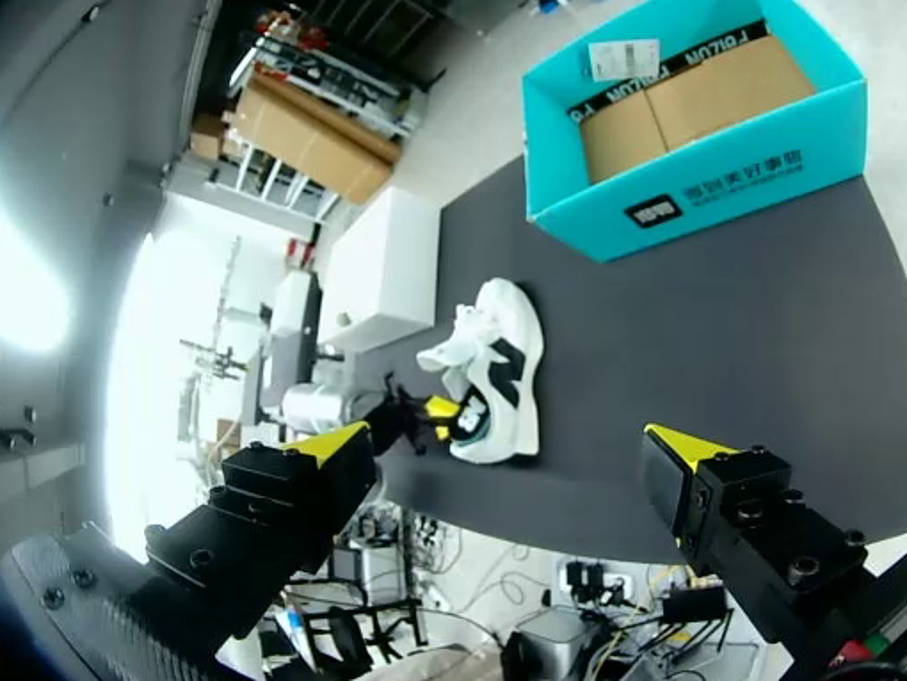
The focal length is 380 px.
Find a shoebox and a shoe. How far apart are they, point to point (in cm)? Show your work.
Shoebox: pixel (662, 180), depth ~ 34.2 cm
Shoe: pixel (489, 358), depth ~ 52.1 cm
Difference in the image plane ~ 27.1 cm
Depth difference = 52.1 - 34.2 = 17.9 cm
Straight-line distance = sqrt(difference in the image plane**2 + depth difference**2) = sqrt(27.1**2 + 17.9**2) = 32.5 cm
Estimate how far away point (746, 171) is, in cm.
31.2
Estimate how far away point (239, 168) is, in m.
3.992
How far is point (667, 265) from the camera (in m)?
0.453
